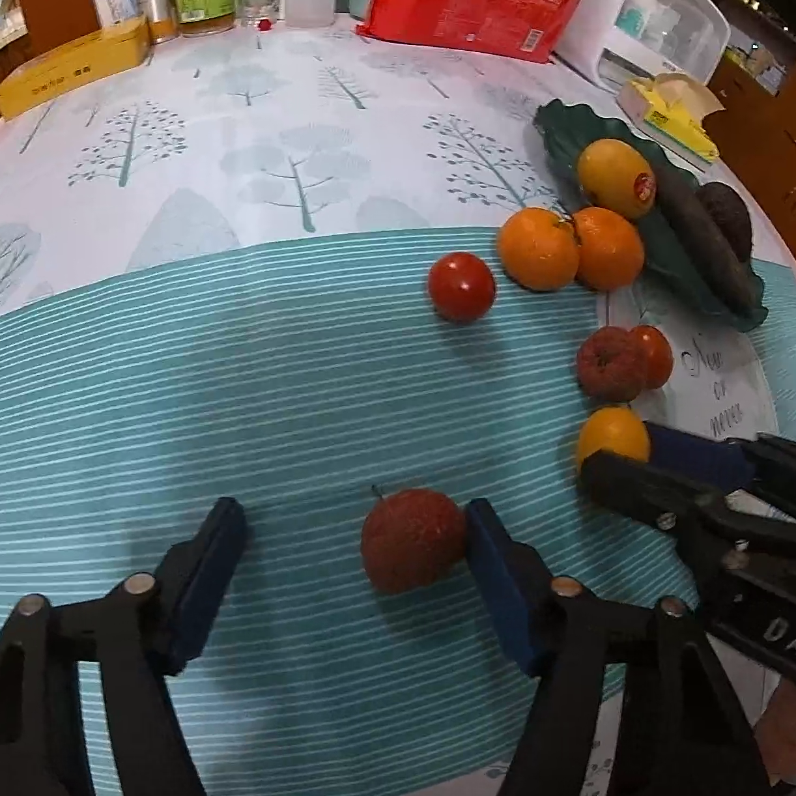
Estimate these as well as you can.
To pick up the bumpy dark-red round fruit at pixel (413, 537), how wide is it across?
0.031 m
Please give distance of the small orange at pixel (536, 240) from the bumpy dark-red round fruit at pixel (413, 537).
0.132 m
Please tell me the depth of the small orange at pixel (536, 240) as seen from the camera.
0.148 m
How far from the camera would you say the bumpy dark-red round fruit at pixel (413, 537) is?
0.103 m
